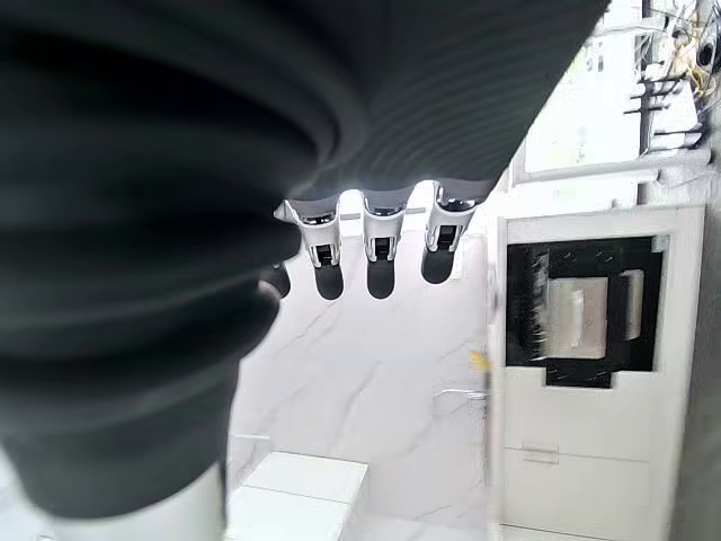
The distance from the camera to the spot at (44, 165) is 4.4 cm.
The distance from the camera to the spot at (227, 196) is 5.6 cm.
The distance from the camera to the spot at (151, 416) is 5.8 cm.
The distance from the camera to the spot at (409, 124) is 7.1 cm.
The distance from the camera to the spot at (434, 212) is 14.0 cm.
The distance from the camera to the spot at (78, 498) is 6.0 cm.
